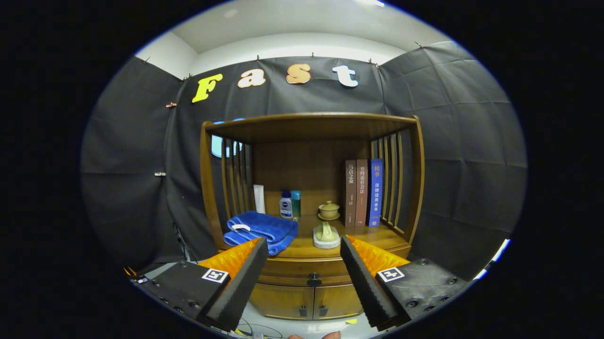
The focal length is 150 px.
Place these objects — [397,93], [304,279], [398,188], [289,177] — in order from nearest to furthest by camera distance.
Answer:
[304,279]
[398,188]
[289,177]
[397,93]

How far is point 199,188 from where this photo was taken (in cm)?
99.6

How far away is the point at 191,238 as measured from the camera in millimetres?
1006

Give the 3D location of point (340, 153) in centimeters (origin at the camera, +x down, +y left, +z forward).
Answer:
(-11.0, -15.5, 65.4)

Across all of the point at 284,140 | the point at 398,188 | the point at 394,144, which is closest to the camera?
the point at 398,188

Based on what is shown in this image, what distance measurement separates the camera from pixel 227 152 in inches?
18.53

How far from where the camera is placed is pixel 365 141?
0.643 m

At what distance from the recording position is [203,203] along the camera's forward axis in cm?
101.5

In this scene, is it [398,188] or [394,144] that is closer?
[398,188]

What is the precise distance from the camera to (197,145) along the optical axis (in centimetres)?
95.8

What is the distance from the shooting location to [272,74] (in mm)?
972

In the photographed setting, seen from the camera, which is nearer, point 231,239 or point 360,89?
point 231,239

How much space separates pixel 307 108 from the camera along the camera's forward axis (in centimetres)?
100.1

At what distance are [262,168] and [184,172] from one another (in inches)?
32.93

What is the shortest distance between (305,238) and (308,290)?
0.197 m

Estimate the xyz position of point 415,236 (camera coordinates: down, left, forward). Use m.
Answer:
(0.470, -0.743, 0.772)

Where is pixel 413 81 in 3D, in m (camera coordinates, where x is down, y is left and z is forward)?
(-0.818, -0.820, 0.719)

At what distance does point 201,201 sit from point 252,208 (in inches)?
28.38

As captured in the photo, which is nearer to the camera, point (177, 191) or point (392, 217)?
point (392, 217)

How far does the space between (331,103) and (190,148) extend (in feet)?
3.771

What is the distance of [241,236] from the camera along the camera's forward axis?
0.371 meters

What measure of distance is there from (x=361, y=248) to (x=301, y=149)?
590mm

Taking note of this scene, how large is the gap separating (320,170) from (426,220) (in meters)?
0.781
